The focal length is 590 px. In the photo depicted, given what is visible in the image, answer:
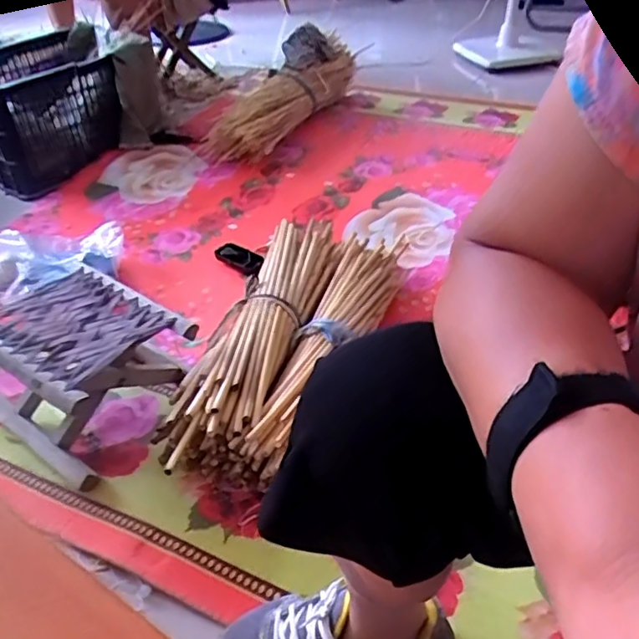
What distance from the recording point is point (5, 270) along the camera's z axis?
1171mm

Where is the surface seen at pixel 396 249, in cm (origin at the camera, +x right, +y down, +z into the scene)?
(14.7, -13.3, 112.8)

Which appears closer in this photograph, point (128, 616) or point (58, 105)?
point (128, 616)

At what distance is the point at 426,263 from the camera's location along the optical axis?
1.215 m

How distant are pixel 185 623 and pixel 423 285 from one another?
2.333 ft

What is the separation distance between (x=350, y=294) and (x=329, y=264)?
116 mm

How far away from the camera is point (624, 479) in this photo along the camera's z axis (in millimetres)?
168

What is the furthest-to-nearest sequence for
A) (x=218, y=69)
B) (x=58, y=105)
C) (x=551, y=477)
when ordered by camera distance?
(x=218, y=69), (x=58, y=105), (x=551, y=477)

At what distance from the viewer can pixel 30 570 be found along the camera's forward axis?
0.505 m

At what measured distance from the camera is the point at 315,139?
168.0 cm

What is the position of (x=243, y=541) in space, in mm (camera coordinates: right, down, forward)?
(-96, 283, 754)

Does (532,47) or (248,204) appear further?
(532,47)

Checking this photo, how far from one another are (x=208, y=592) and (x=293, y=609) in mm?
128

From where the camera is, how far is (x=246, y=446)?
2.508 ft

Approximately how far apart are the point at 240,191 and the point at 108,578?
96.6 cm

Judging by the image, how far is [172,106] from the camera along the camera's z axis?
1.843 metres

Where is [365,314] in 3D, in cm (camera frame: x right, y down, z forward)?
(7.7, -0.9, 99.6)

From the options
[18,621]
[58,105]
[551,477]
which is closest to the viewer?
[551,477]

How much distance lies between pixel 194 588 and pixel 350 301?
50.1cm

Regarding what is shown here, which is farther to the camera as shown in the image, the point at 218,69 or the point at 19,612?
the point at 218,69

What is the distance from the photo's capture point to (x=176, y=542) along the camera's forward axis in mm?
755

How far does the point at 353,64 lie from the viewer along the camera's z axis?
2.082 meters

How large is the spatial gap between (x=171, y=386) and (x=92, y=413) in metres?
0.129
